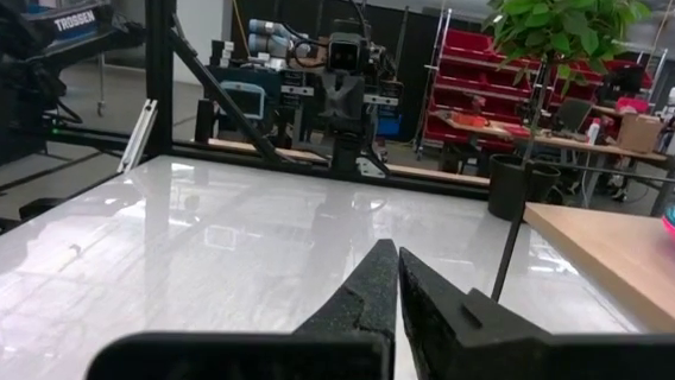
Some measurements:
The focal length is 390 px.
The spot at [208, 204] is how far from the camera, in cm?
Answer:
From where the picture was taken, the spot at [208, 204] is about 57.5 cm away.
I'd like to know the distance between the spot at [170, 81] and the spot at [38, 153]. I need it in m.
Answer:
Measured in 3D, the distance from the spot at [170, 81] to the spot at [38, 153] is 0.273 m.
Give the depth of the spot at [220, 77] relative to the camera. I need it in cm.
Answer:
The depth of the spot at [220, 77] is 286.5 cm.
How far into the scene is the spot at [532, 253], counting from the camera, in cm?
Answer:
Seen from the camera, the spot at [532, 253] lies at a depth of 56.4 cm.
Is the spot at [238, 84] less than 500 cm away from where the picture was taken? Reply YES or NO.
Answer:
YES
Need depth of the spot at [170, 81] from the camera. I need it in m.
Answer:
From where the picture was taken, the spot at [170, 81] is about 0.707 m away.
